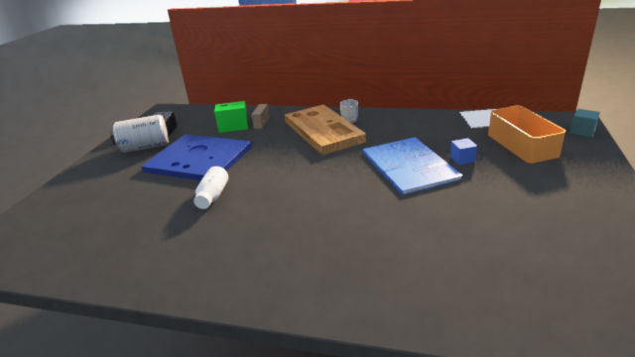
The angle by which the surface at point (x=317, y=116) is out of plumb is 84°.
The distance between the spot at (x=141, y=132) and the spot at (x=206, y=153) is 170 millimeters.
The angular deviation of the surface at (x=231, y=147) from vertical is 90°.
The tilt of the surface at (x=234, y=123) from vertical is 0°.
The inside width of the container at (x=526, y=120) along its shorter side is 72 millimeters.
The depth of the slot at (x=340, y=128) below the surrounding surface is 15 millimeters.
